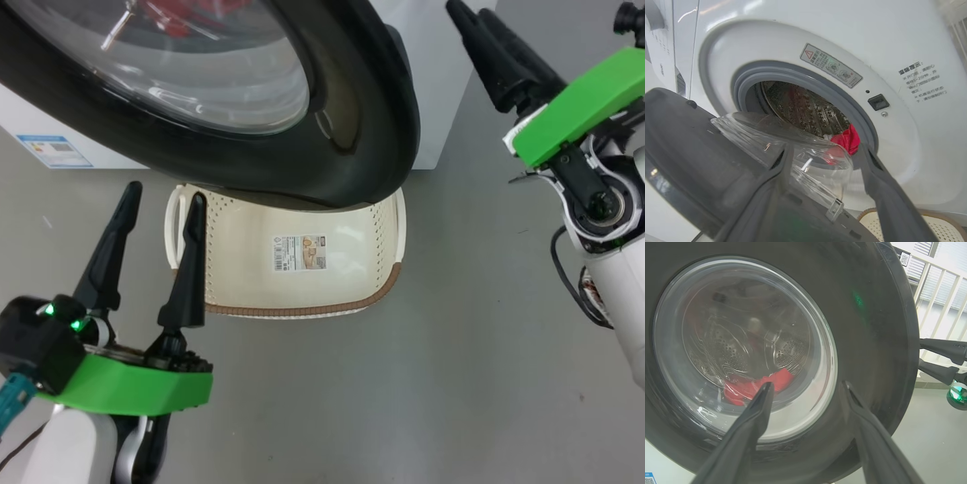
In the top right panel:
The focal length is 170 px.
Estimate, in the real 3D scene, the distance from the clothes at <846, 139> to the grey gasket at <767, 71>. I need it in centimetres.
As the crow flies, the clothes at <846, 139> to the grey gasket at <767, 71> is 23.3 cm.
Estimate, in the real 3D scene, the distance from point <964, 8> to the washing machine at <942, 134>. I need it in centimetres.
As the crow flies, point <964, 8> to the washing machine at <942, 134> is 13.0 cm.
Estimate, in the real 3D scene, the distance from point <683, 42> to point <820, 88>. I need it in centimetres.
As the crow flies, point <683, 42> to point <820, 88> is 24.0 cm.
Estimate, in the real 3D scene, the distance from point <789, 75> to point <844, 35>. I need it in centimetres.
As the crow flies, point <789, 75> to point <844, 35> is 11.4 cm.
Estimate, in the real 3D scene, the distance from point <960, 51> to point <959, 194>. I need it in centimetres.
As the crow flies, point <960, 51> to point <959, 194> is 26.3 cm.
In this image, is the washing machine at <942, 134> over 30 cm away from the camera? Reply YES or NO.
NO.
